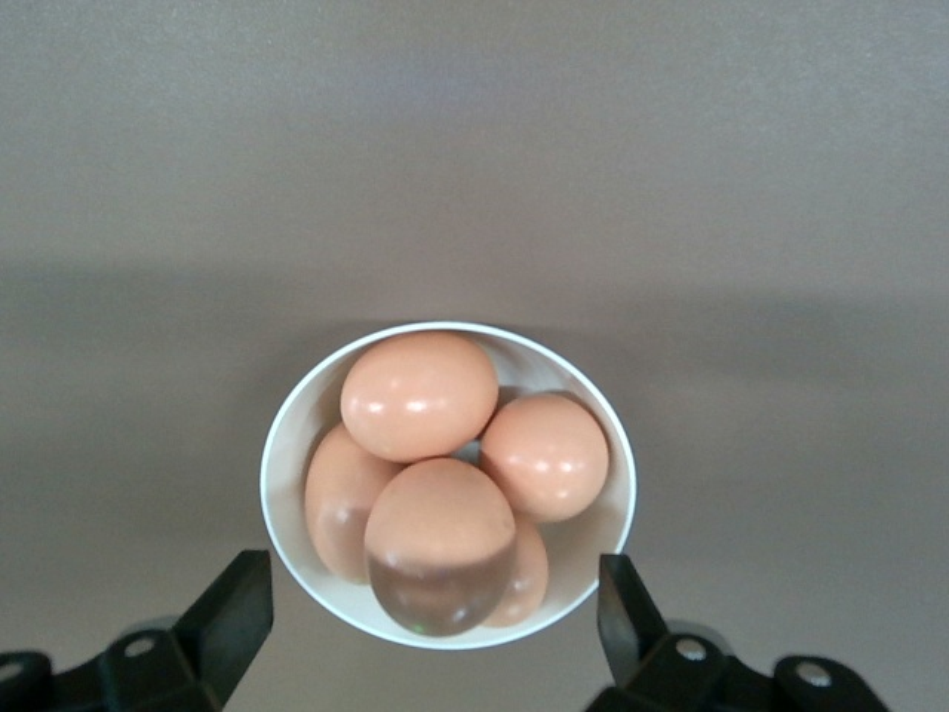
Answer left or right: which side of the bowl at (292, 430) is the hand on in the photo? Right.
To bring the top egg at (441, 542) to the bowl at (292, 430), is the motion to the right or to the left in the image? Left.
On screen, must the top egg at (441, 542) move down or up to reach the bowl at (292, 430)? Up.
